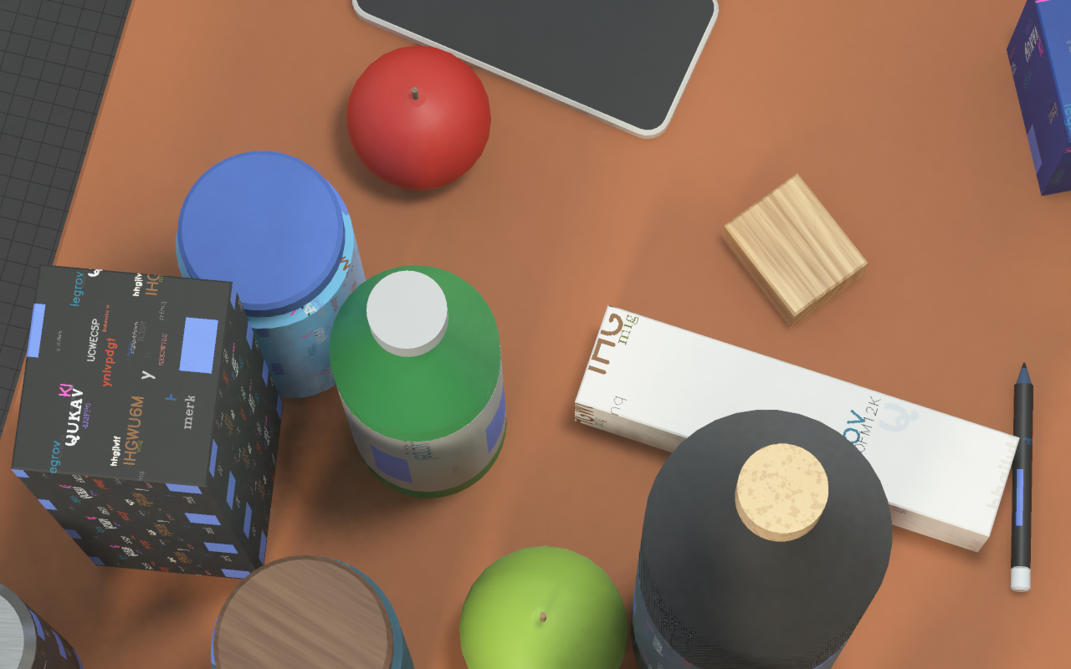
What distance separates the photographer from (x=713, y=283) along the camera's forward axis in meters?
1.357

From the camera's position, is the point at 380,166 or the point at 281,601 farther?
the point at 380,166

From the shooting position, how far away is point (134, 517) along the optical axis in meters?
1.201

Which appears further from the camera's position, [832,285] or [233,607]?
[832,285]

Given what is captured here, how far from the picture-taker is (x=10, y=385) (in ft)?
6.799

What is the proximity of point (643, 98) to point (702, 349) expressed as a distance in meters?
0.128

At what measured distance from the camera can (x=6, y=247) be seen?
2095 mm

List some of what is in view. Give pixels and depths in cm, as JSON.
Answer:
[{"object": "pen", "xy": [1022, 483], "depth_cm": 132.6}]

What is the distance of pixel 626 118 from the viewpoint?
1.367 metres

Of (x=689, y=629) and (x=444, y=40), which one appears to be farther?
(x=444, y=40)

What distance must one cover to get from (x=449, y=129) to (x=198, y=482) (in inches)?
10.11

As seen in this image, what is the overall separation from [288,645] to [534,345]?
0.750 feet

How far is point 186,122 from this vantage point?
1.377 metres

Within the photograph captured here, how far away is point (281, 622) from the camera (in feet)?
3.864

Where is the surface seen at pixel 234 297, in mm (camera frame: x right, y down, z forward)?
(-112, -14, 1152)

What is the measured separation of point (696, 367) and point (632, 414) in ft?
0.111

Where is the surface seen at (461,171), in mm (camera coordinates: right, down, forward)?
(-32, -71, 1338)

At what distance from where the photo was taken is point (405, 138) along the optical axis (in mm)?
1318
